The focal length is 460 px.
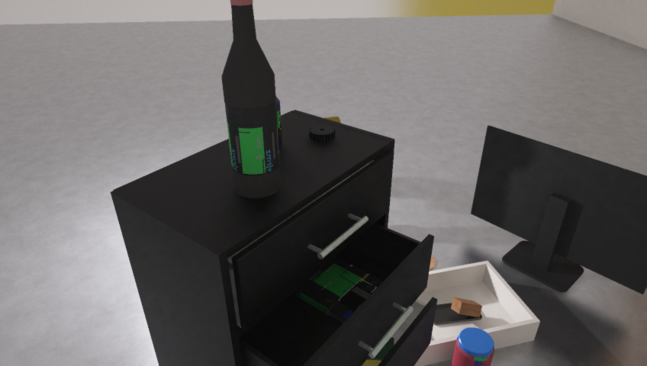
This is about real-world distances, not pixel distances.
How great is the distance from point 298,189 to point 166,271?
0.246m

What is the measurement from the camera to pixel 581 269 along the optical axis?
1.515 metres

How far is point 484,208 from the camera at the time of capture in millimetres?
1637

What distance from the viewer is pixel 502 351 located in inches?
48.96

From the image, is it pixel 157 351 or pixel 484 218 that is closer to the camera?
pixel 157 351

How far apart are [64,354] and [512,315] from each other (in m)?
1.259

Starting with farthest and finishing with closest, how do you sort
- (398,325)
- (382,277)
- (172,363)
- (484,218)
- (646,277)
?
(484,218), (646,277), (382,277), (172,363), (398,325)

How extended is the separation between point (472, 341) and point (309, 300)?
1.420 feet

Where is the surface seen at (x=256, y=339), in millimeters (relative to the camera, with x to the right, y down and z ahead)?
(-127, 298, 871)

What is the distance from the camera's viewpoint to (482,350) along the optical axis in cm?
107.0

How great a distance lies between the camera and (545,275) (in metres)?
1.490

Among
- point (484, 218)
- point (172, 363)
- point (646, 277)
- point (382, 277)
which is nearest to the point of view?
point (172, 363)

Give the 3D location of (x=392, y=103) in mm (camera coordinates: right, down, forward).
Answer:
(434, -501, 2883)

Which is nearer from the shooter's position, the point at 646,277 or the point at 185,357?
the point at 185,357

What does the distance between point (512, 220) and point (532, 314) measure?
393 millimetres

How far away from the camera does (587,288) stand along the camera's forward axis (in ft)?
4.764

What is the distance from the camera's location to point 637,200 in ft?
4.106

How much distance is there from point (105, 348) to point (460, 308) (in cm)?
98.9

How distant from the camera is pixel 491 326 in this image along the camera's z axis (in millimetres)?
1316

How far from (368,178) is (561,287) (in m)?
0.954

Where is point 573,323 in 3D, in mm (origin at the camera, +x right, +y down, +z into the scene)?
(724, 408, 1328)

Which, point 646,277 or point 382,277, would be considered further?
point 646,277

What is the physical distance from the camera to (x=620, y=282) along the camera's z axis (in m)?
1.364
